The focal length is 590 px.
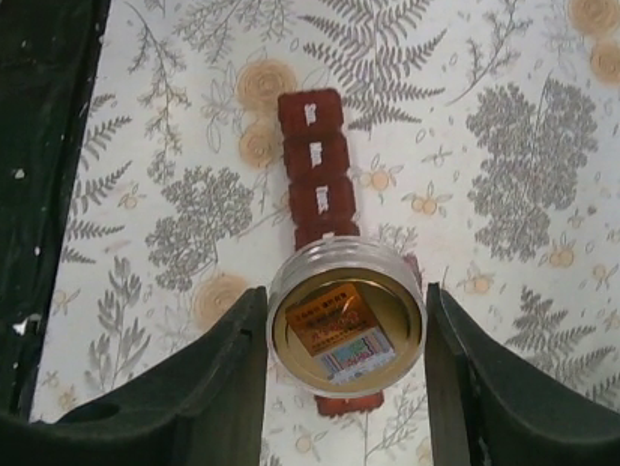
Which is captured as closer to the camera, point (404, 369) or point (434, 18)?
point (404, 369)

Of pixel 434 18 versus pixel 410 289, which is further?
pixel 434 18

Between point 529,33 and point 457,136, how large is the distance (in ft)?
0.301

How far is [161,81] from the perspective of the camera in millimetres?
400

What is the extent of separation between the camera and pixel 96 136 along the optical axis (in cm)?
39.5

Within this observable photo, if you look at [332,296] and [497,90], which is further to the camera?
[497,90]

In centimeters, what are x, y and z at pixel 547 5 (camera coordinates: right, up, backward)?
(16.7, 16.0, -40.0)

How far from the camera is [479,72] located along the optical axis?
395 mm

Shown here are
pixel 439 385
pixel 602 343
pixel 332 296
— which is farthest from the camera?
pixel 602 343

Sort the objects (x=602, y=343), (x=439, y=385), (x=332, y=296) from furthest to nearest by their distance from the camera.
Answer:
(x=602, y=343)
(x=332, y=296)
(x=439, y=385)

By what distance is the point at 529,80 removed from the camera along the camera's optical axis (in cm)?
39.3

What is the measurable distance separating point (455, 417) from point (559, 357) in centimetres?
33.2

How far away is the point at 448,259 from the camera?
37.7cm

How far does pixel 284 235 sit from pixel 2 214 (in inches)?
7.17

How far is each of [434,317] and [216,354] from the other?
0.049 metres

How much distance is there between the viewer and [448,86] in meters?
0.394

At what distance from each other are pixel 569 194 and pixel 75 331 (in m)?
0.330

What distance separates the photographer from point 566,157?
38.4 cm

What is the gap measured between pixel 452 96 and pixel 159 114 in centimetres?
19.6

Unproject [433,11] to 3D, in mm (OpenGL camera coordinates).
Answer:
(86, 154, -402)

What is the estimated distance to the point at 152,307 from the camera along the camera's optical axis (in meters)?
0.378

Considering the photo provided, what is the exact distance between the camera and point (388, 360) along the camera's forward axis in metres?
0.143

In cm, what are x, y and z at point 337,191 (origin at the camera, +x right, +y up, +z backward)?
(1.7, 2.5, -36.2)
